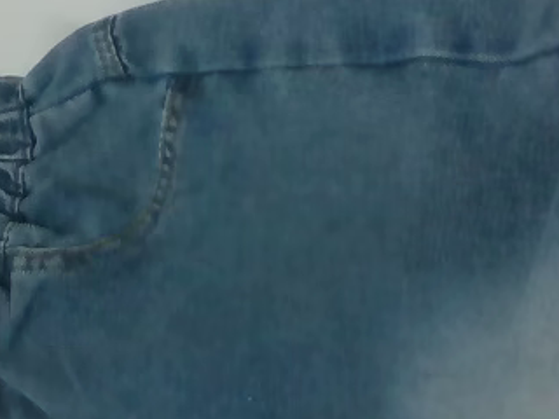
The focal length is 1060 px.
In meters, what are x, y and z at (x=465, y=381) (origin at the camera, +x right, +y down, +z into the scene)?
(0.051, 0.048, 0.302)

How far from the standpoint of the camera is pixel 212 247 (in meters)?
0.37

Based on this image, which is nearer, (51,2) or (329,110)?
(329,110)

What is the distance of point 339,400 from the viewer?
0.33 metres

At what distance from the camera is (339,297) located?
0.33 meters

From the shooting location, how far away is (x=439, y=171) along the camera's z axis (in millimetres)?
317

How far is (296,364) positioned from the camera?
341 mm

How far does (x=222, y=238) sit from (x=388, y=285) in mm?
71

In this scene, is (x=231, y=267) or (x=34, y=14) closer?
(x=231, y=267)

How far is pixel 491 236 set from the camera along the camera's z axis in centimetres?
30.4

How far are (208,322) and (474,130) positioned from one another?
11.4cm

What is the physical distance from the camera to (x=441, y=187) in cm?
31.6

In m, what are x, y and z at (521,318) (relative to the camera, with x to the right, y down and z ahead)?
(0.064, 0.029, 0.294)

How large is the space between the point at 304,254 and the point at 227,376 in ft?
0.17

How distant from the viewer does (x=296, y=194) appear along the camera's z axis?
0.35m

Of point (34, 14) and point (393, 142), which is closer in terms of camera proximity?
point (393, 142)

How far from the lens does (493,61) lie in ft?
1.02

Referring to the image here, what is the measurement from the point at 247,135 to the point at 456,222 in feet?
0.29

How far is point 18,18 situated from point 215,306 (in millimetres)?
223

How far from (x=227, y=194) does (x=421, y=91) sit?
8.0cm

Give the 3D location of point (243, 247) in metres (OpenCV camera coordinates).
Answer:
(-0.012, 0.013, 0.362)
